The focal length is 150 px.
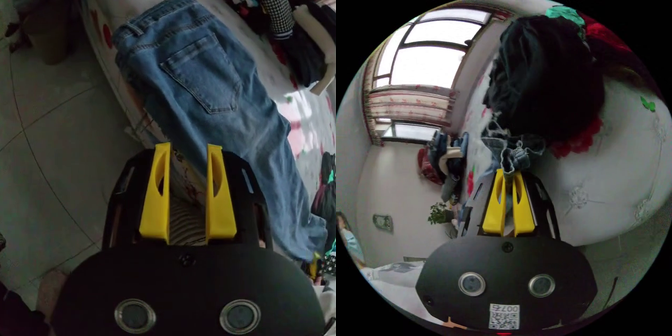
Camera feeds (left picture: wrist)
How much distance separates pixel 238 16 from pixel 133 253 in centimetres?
81.8

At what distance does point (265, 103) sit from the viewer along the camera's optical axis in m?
0.362

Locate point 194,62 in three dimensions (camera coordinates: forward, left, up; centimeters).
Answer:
(26.1, -5.1, 22.5)

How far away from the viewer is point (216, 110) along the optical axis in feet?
0.957

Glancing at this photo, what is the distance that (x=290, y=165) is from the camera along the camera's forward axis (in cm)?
45.2

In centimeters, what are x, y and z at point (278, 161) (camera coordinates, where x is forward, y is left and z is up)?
(40.2, -36.3, 1.2)

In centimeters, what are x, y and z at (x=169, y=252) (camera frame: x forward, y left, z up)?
(5.6, 0.0, -3.4)

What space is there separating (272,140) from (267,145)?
33mm

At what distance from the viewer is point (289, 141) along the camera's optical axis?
1.615 feet

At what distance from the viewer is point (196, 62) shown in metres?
0.263

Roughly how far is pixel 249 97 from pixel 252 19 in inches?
17.92

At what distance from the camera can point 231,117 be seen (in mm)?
310

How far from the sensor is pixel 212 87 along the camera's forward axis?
28.4 centimetres

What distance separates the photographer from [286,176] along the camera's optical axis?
17.47 inches

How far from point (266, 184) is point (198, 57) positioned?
0.408 metres

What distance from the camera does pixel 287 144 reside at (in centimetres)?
43.2

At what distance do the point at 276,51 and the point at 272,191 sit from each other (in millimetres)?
740
